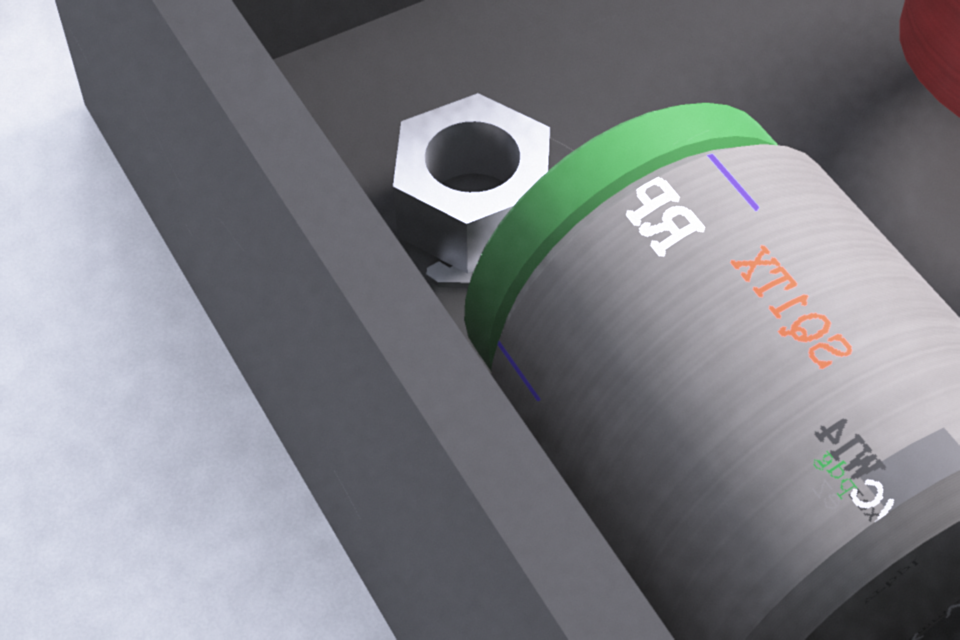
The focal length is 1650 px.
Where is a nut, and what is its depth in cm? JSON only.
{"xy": [457, 152], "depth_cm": 43.7}
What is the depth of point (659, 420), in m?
0.31
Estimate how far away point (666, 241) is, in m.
0.32
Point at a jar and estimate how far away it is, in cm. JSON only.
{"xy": [733, 381], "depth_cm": 30.5}
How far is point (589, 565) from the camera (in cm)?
24.6
